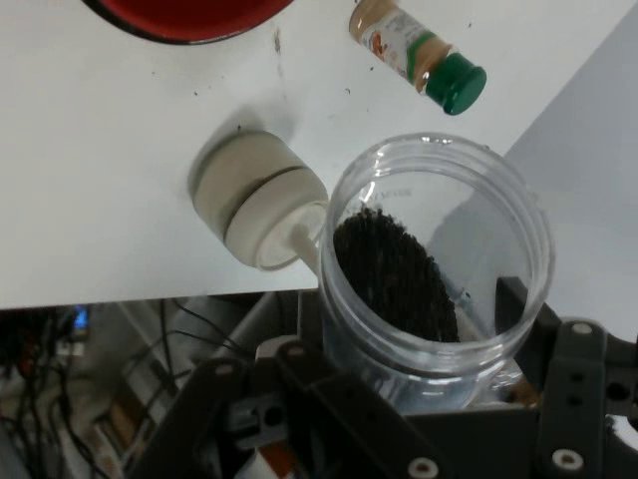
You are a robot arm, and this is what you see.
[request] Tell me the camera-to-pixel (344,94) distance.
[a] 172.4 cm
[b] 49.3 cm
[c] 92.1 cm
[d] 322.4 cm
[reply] [b] 49.3 cm
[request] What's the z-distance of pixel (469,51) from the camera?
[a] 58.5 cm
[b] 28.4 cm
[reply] [a] 58.5 cm
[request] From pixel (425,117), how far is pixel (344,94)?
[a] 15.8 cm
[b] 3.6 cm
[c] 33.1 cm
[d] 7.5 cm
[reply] [a] 15.8 cm
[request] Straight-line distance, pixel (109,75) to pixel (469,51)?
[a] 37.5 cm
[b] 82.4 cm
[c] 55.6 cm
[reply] [a] 37.5 cm
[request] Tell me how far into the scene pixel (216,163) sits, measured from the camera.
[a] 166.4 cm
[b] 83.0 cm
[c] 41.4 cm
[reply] [c] 41.4 cm
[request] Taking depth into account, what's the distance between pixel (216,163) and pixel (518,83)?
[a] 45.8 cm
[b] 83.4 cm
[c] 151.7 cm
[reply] [a] 45.8 cm
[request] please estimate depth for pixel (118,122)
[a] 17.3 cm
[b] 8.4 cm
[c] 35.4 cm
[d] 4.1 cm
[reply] [c] 35.4 cm
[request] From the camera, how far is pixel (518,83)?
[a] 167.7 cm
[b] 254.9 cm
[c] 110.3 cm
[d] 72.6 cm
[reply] [d] 72.6 cm
